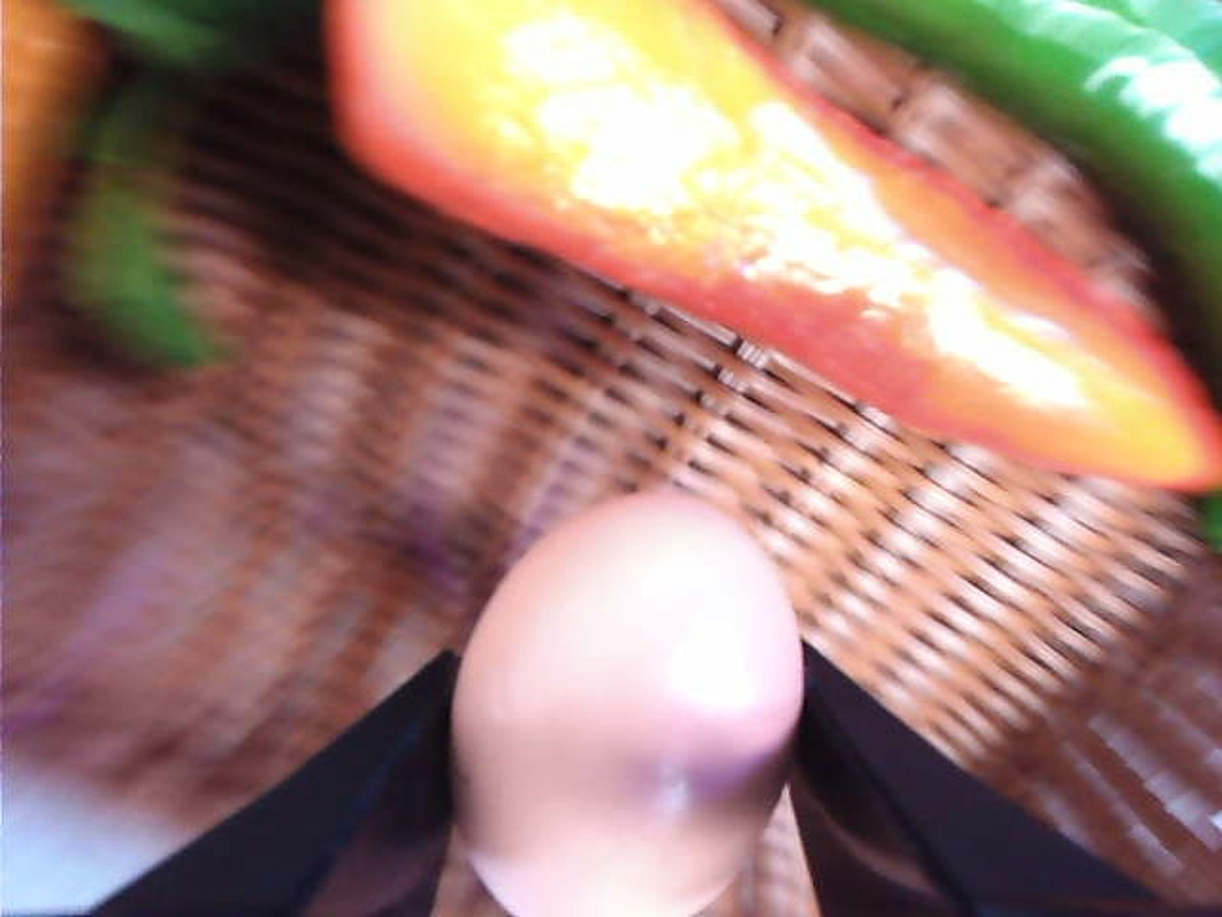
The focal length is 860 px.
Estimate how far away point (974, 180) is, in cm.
13.4
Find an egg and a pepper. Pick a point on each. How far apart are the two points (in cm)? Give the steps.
Egg: pixel (631, 688), depth ≈ 8.3 cm
Pepper: pixel (613, 134), depth ≈ 9.6 cm
Gap across the image ≈ 5.8 cm
Depth gap = 9.6 − 8.3 = 1.3 cm
Straight-line distance = √(gap across the image² + depth gap²) = √(5.8² + 1.3²) = 5.9 cm
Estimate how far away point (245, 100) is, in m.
0.129
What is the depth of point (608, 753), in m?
0.082
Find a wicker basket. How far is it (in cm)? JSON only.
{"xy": [252, 535], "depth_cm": 16.1}
